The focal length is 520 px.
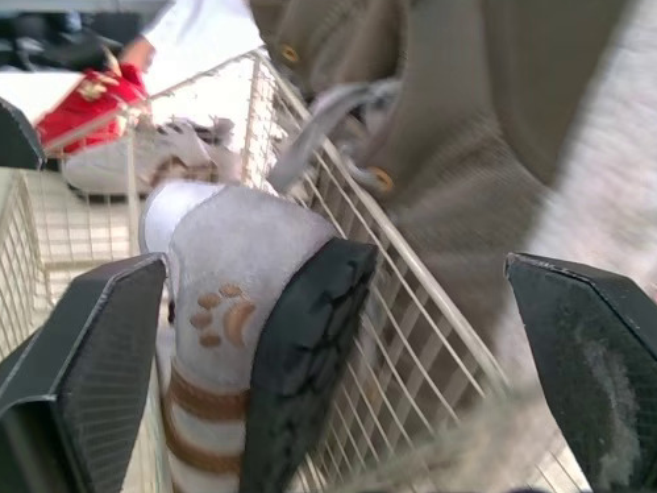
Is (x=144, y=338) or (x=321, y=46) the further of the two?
(x=321, y=46)

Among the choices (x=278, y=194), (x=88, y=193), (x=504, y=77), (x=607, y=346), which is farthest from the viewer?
(x=88, y=193)

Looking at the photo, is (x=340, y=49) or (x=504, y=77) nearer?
(x=504, y=77)

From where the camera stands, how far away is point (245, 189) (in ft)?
0.469

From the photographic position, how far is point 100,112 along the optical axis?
0.505 m

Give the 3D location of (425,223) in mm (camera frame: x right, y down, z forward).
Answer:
(26, -7, 143)

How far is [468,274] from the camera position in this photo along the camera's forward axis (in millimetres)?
135

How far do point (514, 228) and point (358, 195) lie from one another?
0.177 feet

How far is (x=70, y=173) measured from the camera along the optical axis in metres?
0.440

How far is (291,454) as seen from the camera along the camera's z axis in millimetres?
127

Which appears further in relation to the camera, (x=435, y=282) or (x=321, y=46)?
(x=321, y=46)

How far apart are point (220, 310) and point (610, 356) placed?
0.078 metres

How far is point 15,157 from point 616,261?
0.761ft

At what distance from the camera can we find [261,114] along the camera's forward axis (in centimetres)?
31.6

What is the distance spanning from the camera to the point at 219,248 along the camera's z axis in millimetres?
124

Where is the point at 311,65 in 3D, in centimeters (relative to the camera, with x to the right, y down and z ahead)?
(-0.8, -8.1, 23.1)

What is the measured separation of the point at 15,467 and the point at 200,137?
0.444 meters

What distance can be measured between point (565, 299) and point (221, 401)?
83 millimetres

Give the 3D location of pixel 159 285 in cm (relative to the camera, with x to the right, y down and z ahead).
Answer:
(-3.6, 0.8, 10.8)

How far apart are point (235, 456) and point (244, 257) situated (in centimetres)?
5.4

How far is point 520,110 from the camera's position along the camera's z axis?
4.42 inches

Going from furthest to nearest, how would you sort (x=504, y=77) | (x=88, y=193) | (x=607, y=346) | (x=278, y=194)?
(x=88, y=193) → (x=278, y=194) → (x=504, y=77) → (x=607, y=346)

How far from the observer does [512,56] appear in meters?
0.110
